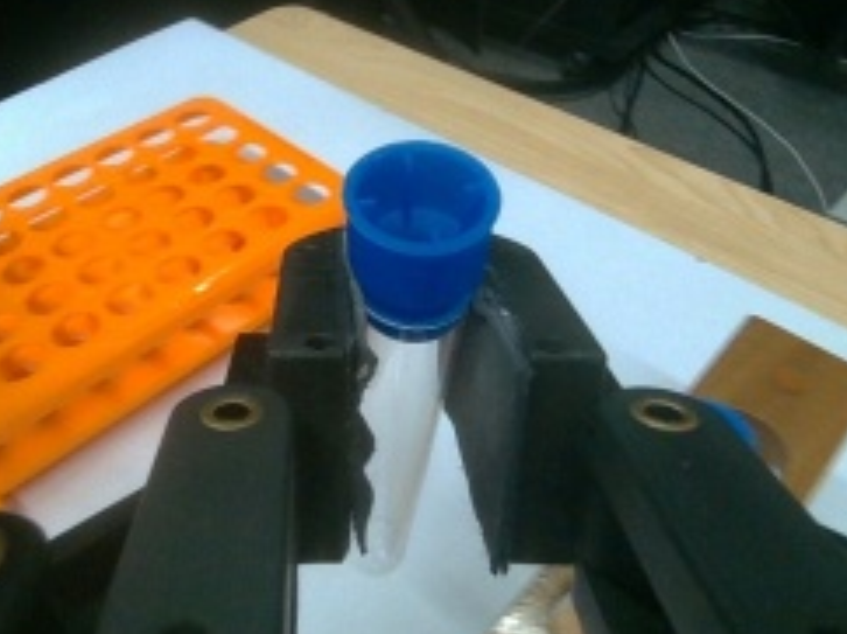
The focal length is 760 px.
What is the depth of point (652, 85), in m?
1.668
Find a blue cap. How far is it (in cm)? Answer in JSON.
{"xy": [418, 187], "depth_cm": 7.1}
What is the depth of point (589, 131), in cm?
47.4
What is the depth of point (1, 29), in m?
1.082
